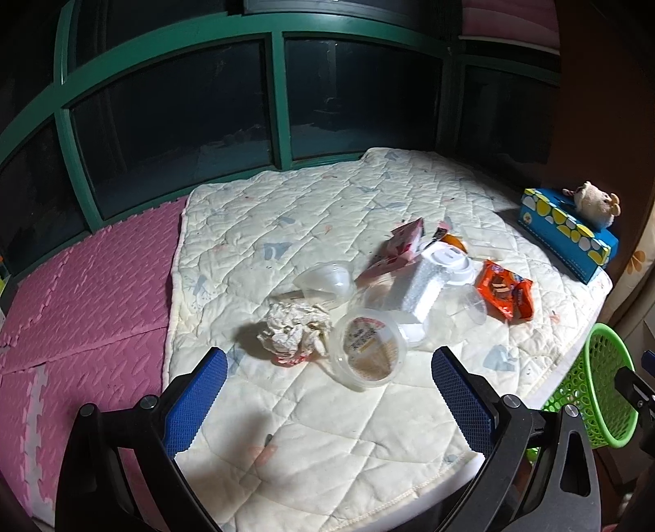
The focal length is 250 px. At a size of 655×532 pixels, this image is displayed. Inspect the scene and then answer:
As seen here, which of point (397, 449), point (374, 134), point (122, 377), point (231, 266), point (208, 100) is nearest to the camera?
point (397, 449)

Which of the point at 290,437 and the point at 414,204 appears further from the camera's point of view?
the point at 414,204

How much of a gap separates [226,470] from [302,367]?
0.12m

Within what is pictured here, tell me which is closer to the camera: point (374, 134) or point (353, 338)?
point (353, 338)

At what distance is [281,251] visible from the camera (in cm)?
37.2

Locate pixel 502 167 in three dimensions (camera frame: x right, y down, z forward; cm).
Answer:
(59.6, -37.6, 63.7)

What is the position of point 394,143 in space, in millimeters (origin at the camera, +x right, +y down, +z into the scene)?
(234, -464, 754)

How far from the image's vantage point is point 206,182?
0.61 m

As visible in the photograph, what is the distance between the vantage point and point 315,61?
0.50 metres

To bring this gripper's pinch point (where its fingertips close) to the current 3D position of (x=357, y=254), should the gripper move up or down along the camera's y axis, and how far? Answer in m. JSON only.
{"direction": "up", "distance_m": 0.069}

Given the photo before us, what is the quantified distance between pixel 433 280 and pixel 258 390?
0.20m

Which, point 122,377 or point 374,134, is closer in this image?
point 122,377

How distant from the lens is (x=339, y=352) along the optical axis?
0.22 m

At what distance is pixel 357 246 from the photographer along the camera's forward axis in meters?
0.38

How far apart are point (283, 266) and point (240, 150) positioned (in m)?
0.46

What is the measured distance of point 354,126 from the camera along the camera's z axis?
26.41 inches

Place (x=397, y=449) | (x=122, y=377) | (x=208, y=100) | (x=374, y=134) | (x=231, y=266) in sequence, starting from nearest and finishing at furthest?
1. (x=397, y=449)
2. (x=122, y=377)
3. (x=231, y=266)
4. (x=208, y=100)
5. (x=374, y=134)

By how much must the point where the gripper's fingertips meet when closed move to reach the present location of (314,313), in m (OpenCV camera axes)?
(-0.011, -0.002, 0.102)

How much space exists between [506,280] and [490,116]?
704 mm

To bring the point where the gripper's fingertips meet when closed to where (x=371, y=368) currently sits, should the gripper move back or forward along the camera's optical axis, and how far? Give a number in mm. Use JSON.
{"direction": "forward", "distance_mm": 75}

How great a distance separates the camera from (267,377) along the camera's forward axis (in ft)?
0.73

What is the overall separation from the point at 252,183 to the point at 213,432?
1.819ft

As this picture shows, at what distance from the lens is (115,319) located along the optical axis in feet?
0.86

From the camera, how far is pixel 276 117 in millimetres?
556

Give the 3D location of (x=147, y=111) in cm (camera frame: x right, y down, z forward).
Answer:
(-45.6, -42.5, 41.4)

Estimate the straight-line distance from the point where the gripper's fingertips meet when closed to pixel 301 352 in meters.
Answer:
0.10

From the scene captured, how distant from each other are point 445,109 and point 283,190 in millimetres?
703
